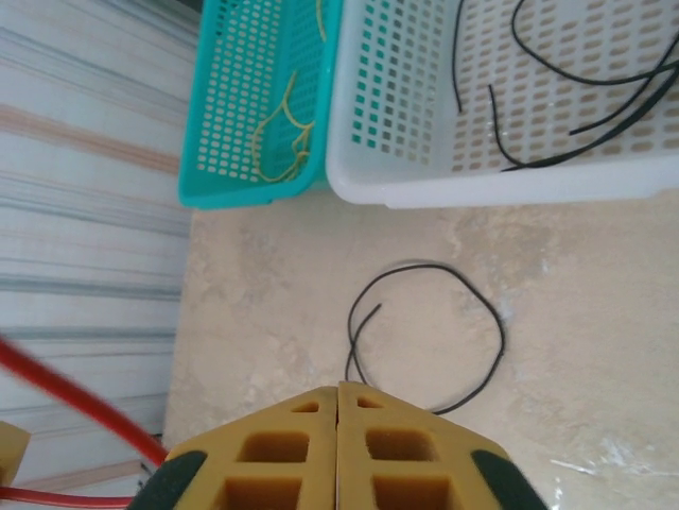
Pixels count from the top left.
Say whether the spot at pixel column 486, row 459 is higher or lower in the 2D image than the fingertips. The spot at pixel column 486, row 459 is lower in the 2D image.
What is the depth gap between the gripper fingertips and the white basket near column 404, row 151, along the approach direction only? Something like 27.3 cm.
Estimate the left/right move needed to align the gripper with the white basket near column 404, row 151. Should be 5.1 cm right.
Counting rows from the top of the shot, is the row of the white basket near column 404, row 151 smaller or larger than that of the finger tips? The row number is smaller for the white basket near column 404, row 151.
